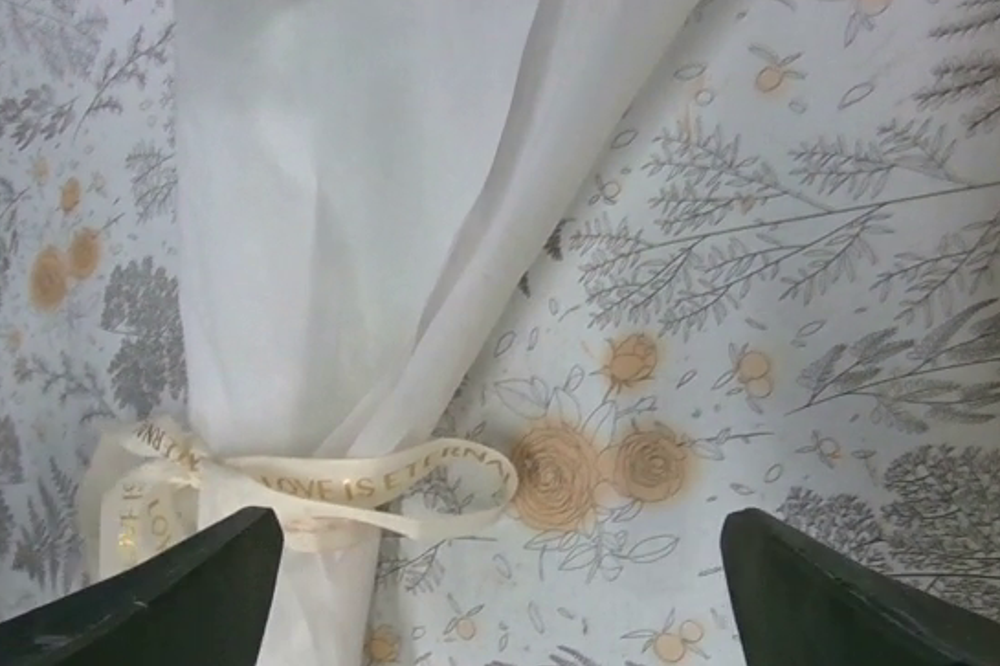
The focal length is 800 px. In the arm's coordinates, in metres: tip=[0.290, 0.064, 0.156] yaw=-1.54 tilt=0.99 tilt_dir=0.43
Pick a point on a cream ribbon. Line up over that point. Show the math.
Cream ribbon: at (327, 494)
Where the gripper would land: (725, 476)
Offset right in the image ≈ -0.138 m
Offset up in the image ≈ -0.008 m
Image right, in the arm's axes = (cos(yaw), sin(yaw)) = (cos(-1.54), sin(-1.54)) = (0.031, -1.000)
Image up, in the arm's axes = (-sin(yaw), cos(yaw)) = (1.000, 0.031)
Move = offset right · image right + offset up · image up = -0.138 · (0.031, -1.000) + (-0.008) · (1.000, 0.031) = (-0.012, 0.138) m
Goal = tip + move = (0.290, 0.064) + (-0.012, 0.138) = (0.278, 0.202) m
Length of the move = √((-0.012)² + 0.138²) = 0.139 m
Lined up before moving (within 0.02 m)? 0.139 ≥ 0.02, so no
